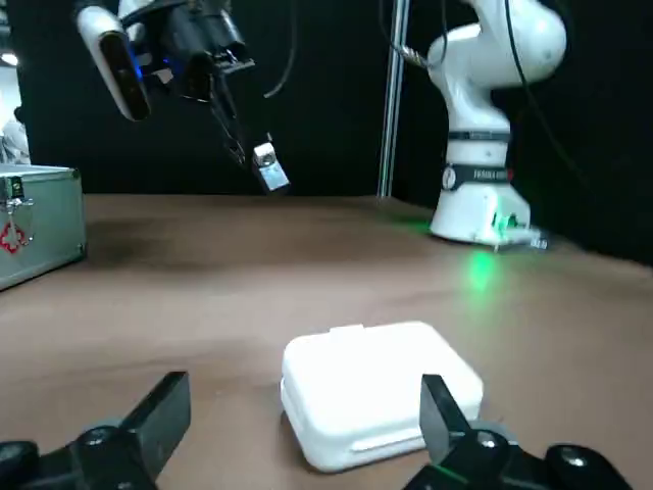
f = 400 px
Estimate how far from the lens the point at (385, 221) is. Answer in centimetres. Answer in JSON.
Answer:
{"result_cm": 96}
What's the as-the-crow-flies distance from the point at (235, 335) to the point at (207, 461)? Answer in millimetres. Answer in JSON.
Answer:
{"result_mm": 147}
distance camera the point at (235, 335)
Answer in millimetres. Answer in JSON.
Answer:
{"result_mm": 348}
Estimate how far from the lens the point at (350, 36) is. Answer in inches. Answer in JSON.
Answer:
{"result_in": 50}
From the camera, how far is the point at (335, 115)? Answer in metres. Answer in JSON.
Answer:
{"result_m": 1.33}
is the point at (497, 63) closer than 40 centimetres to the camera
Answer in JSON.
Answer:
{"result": false}
